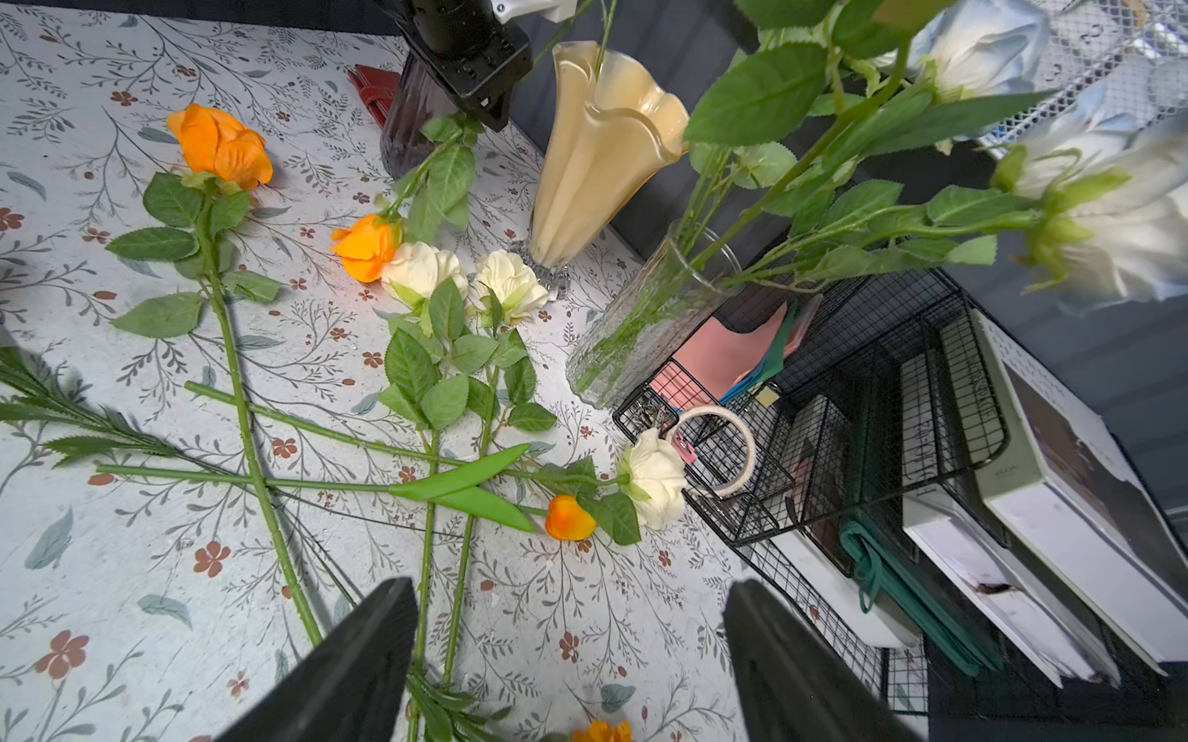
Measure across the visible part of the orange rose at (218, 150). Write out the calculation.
Actual size ≈ 5.2 cm
Edge pixels: (211, 172), (231, 116)
Apparent size = √((231 − 211)² + (172 − 116)²) = 59 px
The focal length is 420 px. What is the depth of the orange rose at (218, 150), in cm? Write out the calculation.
Distance from the camera = focal length × actual size ÷ apparent size = 420 × 5.2 ÷ 59 = 37.0 cm
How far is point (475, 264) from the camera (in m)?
0.492
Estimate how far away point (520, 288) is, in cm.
44.5
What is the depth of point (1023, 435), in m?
0.321
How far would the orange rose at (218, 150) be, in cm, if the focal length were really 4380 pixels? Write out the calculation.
Distance from the camera = focal length × actual size ÷ apparent size = 4380 × 5.2 ÷ 59 = 386.0 cm
